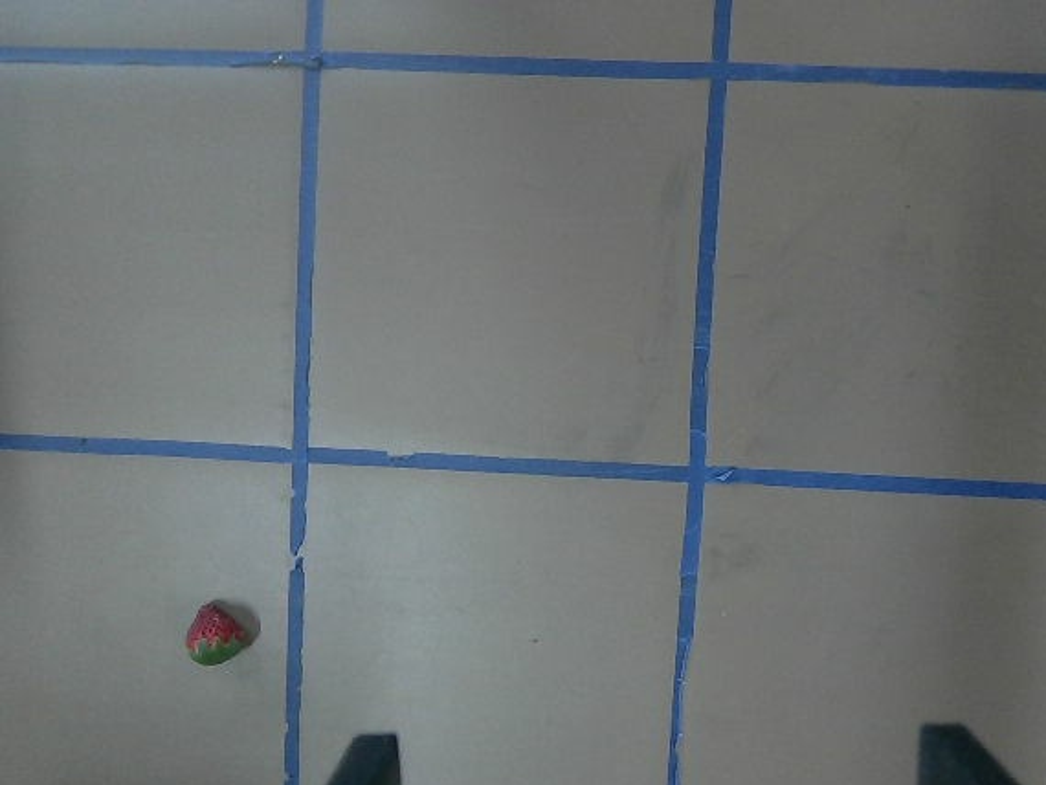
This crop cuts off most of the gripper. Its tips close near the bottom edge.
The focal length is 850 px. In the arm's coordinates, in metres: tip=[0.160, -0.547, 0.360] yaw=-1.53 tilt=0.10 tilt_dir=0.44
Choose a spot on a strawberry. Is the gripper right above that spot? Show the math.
Strawberry: pixel (217, 637)
Spot straight below the gripper: (640, 530)
Error right in the image ~ -0.256 m
Error up in the image ~ -0.059 m
Image right, in the arm's axes = (cos(yaw), sin(yaw)) = (cos(-1.53), sin(-1.53)) = (0.041, -0.999)
Image up, in the arm's axes = (-sin(yaw), cos(yaw)) = (0.999, 0.041)
Move = error right * image right + error up * image up = -0.256 * (0.041, -0.999) + (-0.059) * (0.999, 0.041) = (-0.069, 0.253) m
Goal = tip + move = (0.160, -0.547) + (-0.069, 0.253) = (0.091, -0.294) m
Distance to move = sqrt((-0.069)**2 + 0.253**2) = 0.262 m
Lined up (within 0.02 m)? 0.262 >= 0.02, so no
